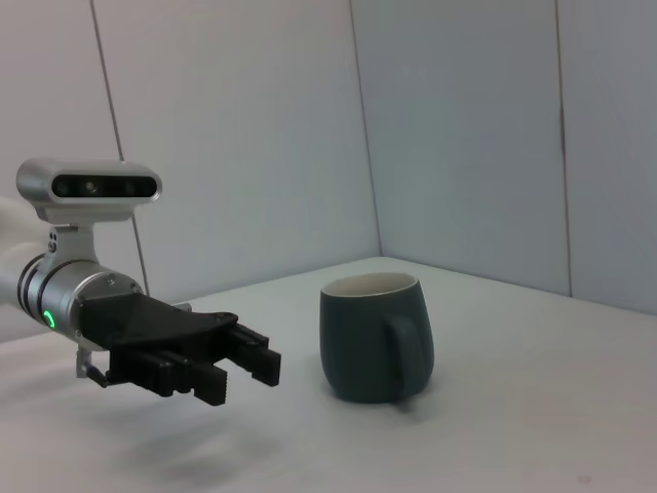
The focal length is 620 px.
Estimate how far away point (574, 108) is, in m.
0.65
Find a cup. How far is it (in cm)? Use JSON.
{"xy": [375, 328], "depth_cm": 48.1}
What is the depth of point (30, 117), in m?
0.80
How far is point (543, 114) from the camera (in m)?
0.68
